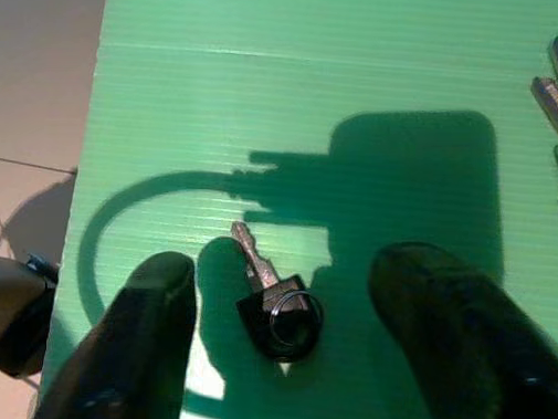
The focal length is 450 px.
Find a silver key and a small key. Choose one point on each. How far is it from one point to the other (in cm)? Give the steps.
Silver key: pixel (262, 276), depth ≈ 13.1 cm
Small key: pixel (282, 315), depth ≈ 12.6 cm
Gap across the image ≈ 1.2 cm
Depth gap = 13.1 - 12.6 = 0.5 cm
Distance = √(gap across the image² + depth gap²) = √(1.2² + 0.5²) = 1.3 cm
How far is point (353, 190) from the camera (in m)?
0.135
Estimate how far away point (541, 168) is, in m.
0.131
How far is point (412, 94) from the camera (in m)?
0.137
